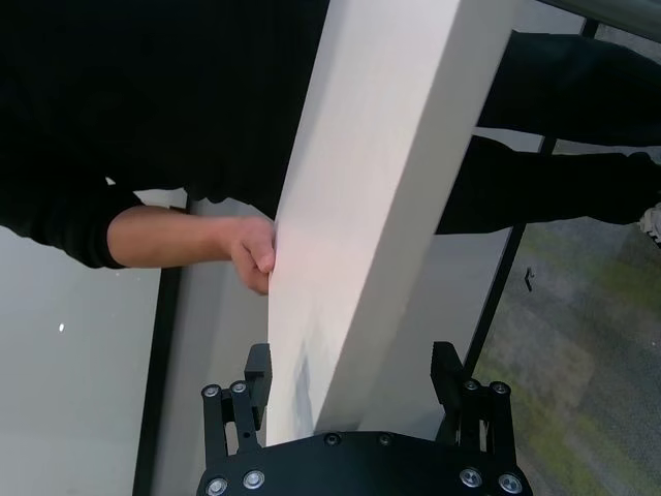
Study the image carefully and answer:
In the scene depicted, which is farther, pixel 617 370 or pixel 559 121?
pixel 617 370

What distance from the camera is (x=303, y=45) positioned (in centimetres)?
47.5

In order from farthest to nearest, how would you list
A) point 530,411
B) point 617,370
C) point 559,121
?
point 530,411
point 617,370
point 559,121

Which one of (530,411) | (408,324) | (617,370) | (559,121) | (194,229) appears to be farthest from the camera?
(408,324)

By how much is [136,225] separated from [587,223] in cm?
104.8

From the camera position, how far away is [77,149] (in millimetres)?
486

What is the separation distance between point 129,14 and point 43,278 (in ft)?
2.989

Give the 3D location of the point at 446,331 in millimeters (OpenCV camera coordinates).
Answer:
(406, 265, 1357)

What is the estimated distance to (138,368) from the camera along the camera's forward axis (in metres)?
1.201

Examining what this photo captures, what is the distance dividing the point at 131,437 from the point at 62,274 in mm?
568

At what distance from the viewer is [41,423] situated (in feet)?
3.936

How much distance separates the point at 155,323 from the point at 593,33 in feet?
4.816

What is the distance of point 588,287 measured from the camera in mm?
992

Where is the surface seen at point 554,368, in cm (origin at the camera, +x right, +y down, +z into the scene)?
(59.8, 30.4, 105.3)

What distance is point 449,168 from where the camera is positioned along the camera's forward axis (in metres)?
0.107

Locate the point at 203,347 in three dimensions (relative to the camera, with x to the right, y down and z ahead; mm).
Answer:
(-369, 289, 1225)

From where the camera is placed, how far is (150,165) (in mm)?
518

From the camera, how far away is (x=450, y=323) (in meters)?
1.350

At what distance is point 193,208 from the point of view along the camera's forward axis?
1099 mm

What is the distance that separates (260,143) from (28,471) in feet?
4.530

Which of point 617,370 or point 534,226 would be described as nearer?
point 617,370

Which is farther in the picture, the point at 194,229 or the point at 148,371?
the point at 148,371

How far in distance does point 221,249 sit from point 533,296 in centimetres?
101.0
